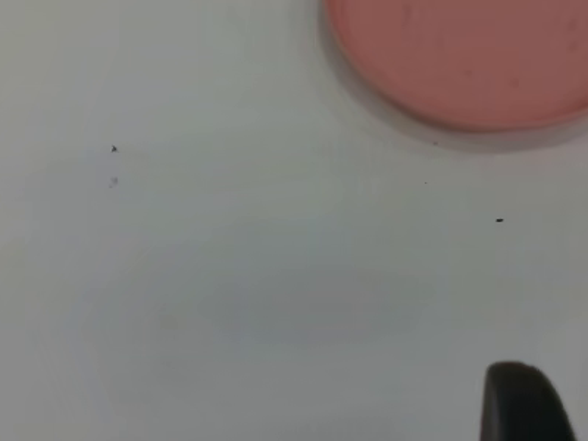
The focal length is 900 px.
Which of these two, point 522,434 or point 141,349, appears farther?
point 141,349

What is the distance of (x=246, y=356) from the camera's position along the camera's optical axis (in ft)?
1.457

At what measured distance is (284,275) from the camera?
0.463 metres

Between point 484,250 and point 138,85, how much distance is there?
218 mm

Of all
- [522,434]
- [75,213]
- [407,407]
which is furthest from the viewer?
[75,213]

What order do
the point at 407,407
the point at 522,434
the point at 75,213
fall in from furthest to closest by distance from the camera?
the point at 75,213 → the point at 407,407 → the point at 522,434

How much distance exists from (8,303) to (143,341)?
74 mm

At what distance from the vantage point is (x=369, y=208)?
0.478 metres

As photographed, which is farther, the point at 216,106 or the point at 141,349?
the point at 216,106

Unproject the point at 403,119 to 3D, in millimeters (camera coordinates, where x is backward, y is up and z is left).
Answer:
(-502, 57, -61)

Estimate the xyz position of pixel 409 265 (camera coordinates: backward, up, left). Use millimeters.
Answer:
(-461, -23, -59)

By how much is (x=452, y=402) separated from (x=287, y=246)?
0.116m

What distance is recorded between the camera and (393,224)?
472 mm

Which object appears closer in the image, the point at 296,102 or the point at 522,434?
the point at 522,434

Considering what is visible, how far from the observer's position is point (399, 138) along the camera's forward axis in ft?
1.629

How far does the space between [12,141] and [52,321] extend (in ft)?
0.371

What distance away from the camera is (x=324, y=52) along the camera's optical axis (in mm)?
526

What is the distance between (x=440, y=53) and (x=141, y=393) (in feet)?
0.827

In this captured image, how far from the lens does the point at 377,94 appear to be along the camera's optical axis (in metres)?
0.511

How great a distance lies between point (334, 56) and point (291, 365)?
18.9 centimetres

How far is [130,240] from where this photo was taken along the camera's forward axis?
477 millimetres

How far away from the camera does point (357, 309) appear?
452 mm

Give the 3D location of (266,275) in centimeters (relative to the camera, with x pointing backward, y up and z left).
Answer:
(-46.3, -2.8, 1.4)
